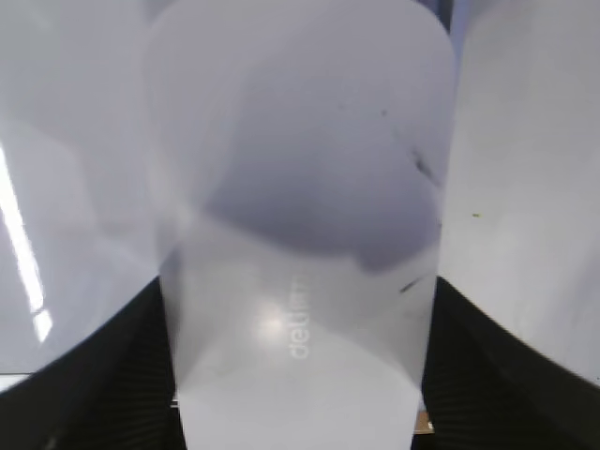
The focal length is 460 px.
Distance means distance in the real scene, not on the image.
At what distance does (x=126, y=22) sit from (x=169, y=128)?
70 millimetres

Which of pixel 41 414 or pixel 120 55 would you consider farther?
pixel 120 55

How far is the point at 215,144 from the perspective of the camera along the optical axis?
0.09 metres

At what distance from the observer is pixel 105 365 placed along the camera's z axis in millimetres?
77

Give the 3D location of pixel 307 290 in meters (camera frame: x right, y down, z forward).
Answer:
(0.001, 0.018, 0.099)

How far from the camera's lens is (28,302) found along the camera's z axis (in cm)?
18.6

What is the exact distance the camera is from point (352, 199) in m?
0.09

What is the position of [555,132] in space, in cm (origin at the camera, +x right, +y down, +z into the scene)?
(9.4, -2.8, 17.3)

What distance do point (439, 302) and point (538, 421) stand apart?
0.04 metres

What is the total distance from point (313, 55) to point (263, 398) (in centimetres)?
7.7

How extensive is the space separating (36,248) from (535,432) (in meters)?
0.17

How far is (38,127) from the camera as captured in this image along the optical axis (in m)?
0.15

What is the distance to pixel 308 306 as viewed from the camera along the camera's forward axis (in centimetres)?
10.0

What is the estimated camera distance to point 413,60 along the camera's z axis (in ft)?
0.28

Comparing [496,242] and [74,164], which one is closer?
[74,164]

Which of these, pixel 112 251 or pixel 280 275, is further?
pixel 112 251

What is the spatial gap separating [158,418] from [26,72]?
11.5cm

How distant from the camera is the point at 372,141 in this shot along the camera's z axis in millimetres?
91

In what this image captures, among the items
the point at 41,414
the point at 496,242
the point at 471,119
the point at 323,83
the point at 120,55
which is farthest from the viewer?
the point at 496,242

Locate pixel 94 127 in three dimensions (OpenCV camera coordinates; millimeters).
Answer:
(-70, -27, 155)

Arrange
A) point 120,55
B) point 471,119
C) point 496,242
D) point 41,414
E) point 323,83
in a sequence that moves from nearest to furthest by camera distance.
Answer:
point 41,414
point 323,83
point 120,55
point 471,119
point 496,242

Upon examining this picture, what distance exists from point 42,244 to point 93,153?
1.73 inches

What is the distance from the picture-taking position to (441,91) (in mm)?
89
